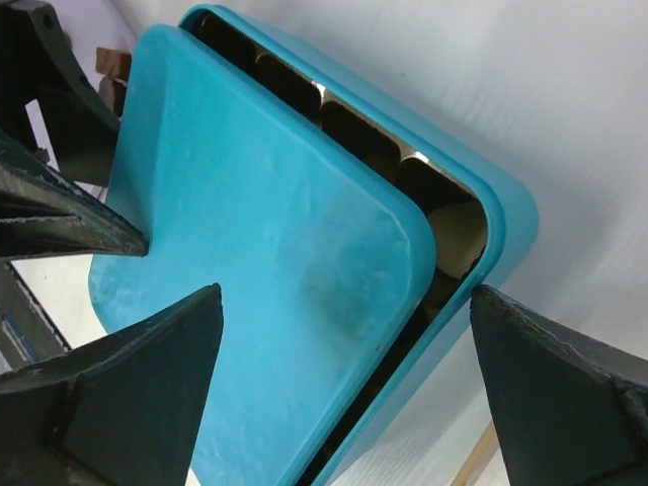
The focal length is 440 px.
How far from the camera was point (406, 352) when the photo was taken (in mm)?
142

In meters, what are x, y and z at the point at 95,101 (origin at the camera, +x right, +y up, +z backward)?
(-0.130, 0.081, -0.257)

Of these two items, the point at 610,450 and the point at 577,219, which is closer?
the point at 610,450

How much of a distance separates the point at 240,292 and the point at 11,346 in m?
0.497

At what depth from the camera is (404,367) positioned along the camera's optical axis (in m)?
0.140

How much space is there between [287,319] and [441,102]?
0.119 metres

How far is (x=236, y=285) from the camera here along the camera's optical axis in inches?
7.30

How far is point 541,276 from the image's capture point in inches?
7.02

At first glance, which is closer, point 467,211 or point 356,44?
point 467,211

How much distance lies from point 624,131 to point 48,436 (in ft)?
0.623

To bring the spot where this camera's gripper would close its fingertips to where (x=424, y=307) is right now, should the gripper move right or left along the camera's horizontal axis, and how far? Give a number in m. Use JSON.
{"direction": "right", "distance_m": 0.025}

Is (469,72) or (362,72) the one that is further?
(362,72)

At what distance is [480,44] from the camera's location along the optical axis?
0.183 metres

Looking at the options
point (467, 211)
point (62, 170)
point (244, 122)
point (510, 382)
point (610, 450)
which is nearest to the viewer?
point (610, 450)

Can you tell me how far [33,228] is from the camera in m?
0.224

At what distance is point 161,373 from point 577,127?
6.60 inches

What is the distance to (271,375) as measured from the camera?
0.175 meters

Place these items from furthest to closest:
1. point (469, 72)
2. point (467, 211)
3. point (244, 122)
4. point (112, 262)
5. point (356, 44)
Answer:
point (112, 262) → point (356, 44) → point (469, 72) → point (244, 122) → point (467, 211)

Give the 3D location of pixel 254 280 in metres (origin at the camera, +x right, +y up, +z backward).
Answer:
(-0.027, -0.015, -0.177)

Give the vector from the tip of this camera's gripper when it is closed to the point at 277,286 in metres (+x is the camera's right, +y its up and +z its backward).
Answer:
(-0.024, 0.001, -0.018)

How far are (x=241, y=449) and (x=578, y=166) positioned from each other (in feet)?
0.606

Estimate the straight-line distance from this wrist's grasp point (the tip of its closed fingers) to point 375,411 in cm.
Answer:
4.5

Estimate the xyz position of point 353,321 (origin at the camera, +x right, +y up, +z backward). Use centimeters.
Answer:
(1.0, -2.6, -14.2)

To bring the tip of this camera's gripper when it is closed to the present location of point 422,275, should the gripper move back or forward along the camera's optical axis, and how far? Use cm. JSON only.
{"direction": "back", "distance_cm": 2.2}

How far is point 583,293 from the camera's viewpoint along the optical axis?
0.555 feet

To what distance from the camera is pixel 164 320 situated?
0.362ft

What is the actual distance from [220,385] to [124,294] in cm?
9.5
